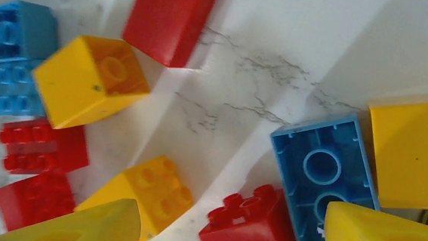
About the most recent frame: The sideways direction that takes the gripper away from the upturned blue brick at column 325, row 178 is left.
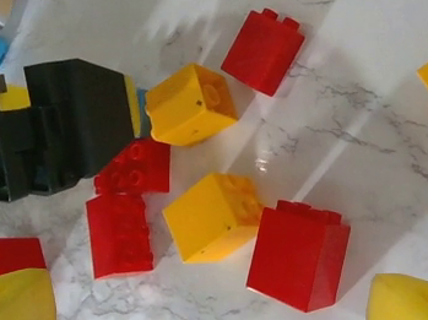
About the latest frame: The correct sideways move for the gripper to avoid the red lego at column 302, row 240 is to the left.
